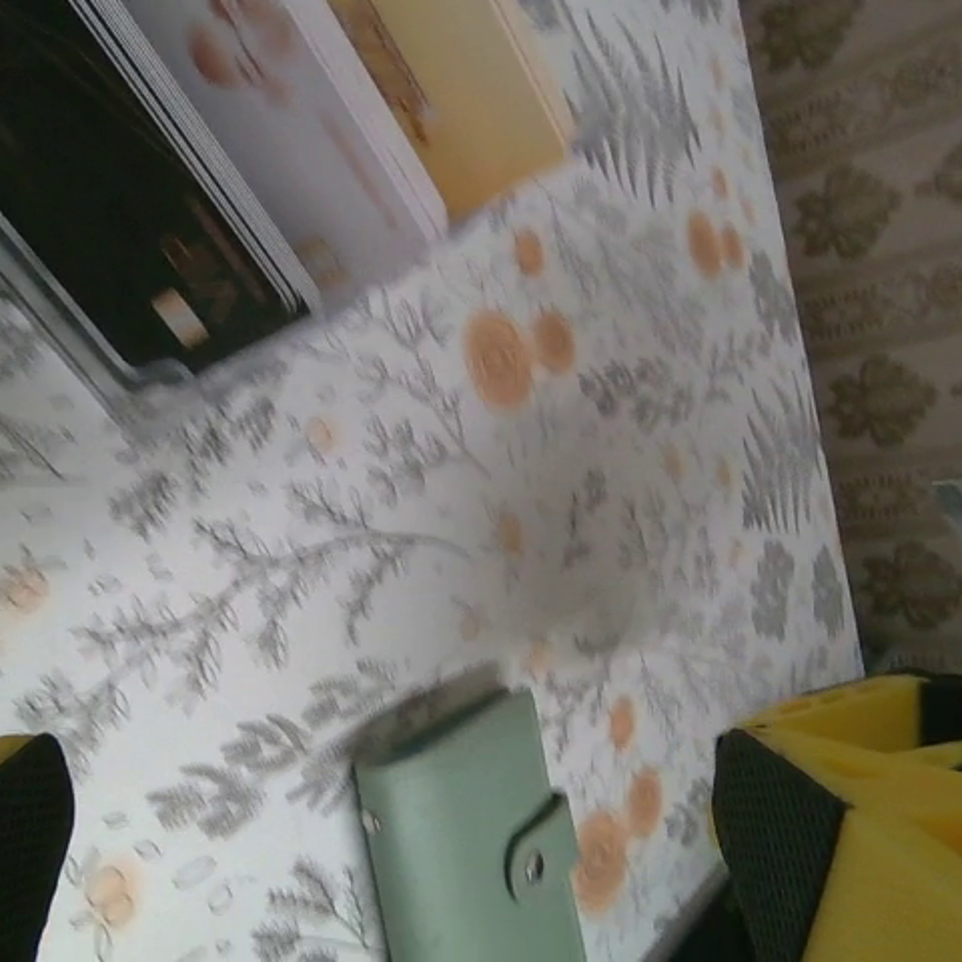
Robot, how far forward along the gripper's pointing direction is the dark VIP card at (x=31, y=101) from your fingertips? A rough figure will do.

The dark VIP card at (x=31, y=101) is 10 cm ahead.

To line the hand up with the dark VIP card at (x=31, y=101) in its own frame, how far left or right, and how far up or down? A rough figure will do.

To line the gripper up with the dark VIP card at (x=31, y=101) in its own frame, it should move 7 cm to the left and 7 cm up.

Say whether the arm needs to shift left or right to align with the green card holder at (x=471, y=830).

I'm going with right.

